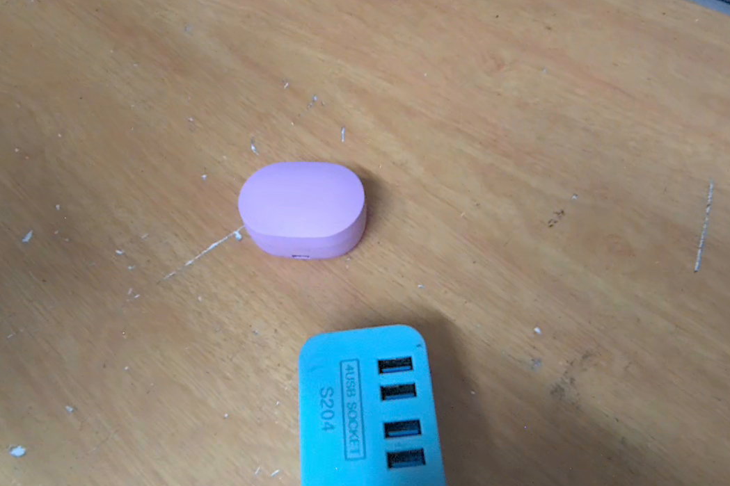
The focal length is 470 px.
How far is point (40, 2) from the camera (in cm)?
34.8
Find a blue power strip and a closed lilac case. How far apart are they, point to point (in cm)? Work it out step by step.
Blue power strip: at (357, 414), depth ≈ 16.5 cm
Closed lilac case: at (301, 209), depth ≈ 21.6 cm
Gap across the image ≈ 8.1 cm
Depth gap = 21.6 − 16.5 = 5.1 cm
Total distance = √(gap across the image² + depth gap²) = √(8.1² + 5.1²) = 9.6 cm
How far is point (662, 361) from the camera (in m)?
0.199
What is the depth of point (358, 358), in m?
0.175
